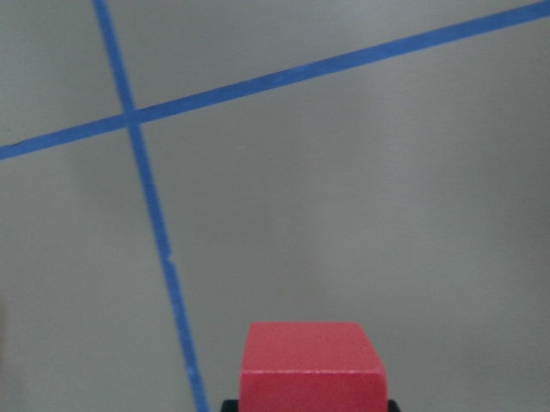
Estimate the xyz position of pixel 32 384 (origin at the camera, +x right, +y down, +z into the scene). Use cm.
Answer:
(-19.5, 14.4, 31.6)

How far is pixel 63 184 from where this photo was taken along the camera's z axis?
0.30 meters

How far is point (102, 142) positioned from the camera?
29.5 centimetres

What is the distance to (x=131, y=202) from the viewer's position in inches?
11.62

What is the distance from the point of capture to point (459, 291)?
27.0cm

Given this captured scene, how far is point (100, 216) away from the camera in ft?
0.98

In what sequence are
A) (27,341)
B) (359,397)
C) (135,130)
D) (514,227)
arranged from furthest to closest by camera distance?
(27,341) → (135,130) → (514,227) → (359,397)

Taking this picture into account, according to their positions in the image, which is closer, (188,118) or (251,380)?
(251,380)

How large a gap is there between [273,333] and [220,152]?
0.517ft

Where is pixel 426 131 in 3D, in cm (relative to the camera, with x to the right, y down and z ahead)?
(10.1, -4.9, 26.5)

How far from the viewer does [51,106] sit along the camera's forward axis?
0.30 m

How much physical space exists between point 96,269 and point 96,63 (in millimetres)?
153

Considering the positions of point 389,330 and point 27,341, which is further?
point 27,341

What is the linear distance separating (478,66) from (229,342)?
0.26 meters

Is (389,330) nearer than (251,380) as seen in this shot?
No

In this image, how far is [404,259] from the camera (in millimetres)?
273

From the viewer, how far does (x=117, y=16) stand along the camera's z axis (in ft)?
0.94

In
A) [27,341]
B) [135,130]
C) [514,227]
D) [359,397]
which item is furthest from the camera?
[27,341]

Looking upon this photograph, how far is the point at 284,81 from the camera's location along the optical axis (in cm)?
27.5

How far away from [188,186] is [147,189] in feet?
0.10

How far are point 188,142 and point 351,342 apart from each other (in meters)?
0.19

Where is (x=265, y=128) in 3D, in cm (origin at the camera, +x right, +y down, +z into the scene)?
(-0.6, -5.4, 27.9)
